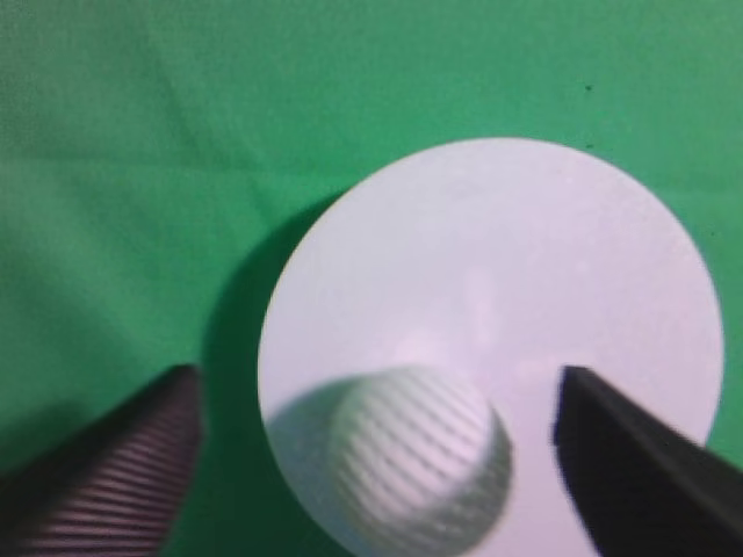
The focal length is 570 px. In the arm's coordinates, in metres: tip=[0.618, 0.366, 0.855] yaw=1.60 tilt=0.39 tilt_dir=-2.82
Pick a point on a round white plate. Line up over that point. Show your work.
Round white plate: pixel (546, 267)
Going straight down, the gripper lands at: (382, 409)
Error right in the picture ≈ 0.039 m
Error up in the picture ≈ 0.030 m
Picture right, in the arm's axes = (cos(yaw), sin(yaw)) = (cos(1.60), sin(1.60)) = (-0.029, 1.000)
Picture up, in the arm's axes = (-sin(yaw), cos(yaw)) = (-1.000, -0.029)
Move = error right × picture right + error up × picture up = 0.039 × (-0.029, 1.000) + 0.030 × (-1.000, -0.029) = (-0.031, 0.038) m
Goal = tip + move = (0.618, 0.366) + (-0.031, 0.038) = (0.587, 0.404) m
Length of the move = √((-0.031)² + 0.038²) = 0.049 m
Lined up to begin with (within 0.02 m)? 0.049 ≥ 0.02, so no
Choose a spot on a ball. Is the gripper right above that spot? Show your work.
Ball: pixel (420, 458)
Going straight down, the gripper lands at: (382, 409)
Error right in the picture ≈ 0.008 m
Error up in the picture ≈ -0.004 m
Picture right, in the arm's axes = (cos(yaw), sin(yaw)) = (cos(1.60), sin(1.60)) = (-0.029, 1.000)
Picture up, in the arm's axes = (-sin(yaw), cos(yaw)) = (-1.000, -0.029)
Move = error right × picture right + error up × picture up = 0.008 × (-0.029, 1.000) + (-0.004) × (-1.000, -0.029) = (0.004, 0.008) m
Goal = tip + move = (0.618, 0.366) + (0.004, 0.008) = (0.622, 0.374) m
Length of the move = √(0.004² + 0.008²) = 0.009 m
Lined up (within 0.02 m)? 0.009 < 0.02, so yes
